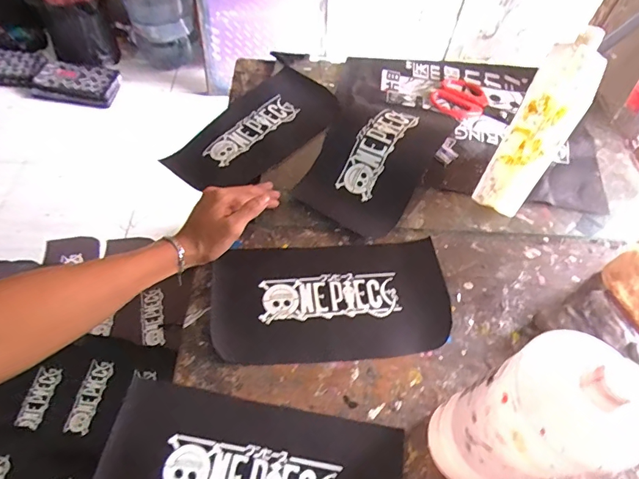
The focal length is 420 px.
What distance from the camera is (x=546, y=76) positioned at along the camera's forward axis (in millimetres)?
434

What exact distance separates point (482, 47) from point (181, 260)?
1782mm

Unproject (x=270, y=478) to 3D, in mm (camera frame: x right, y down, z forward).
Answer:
(-46, 225, 400)

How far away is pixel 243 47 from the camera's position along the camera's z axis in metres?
1.442

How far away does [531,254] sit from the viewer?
56.3 centimetres

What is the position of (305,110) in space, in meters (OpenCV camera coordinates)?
(-0.022, -0.206, 0.678)

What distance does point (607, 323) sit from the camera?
19.10 inches

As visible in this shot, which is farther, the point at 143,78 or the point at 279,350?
the point at 143,78

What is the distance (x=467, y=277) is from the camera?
53.6 cm

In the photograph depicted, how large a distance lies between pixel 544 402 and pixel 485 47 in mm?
1886

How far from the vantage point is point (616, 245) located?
576mm

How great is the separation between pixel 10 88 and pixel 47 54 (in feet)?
0.876

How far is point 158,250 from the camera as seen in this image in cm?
45.0

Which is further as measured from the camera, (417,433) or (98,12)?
(98,12)

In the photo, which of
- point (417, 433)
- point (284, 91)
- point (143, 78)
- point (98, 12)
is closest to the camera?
point (417, 433)

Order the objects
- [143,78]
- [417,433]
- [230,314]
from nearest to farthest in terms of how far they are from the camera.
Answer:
[417,433] < [230,314] < [143,78]

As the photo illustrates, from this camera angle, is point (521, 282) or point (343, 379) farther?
point (521, 282)

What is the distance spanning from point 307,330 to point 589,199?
0.444 meters

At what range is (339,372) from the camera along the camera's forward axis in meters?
0.458

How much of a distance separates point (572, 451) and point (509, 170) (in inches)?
14.55

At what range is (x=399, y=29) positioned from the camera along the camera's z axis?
1599 millimetres

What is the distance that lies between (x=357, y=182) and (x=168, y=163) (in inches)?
11.11

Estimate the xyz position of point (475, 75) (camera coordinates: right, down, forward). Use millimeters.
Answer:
(275, -289, 748)
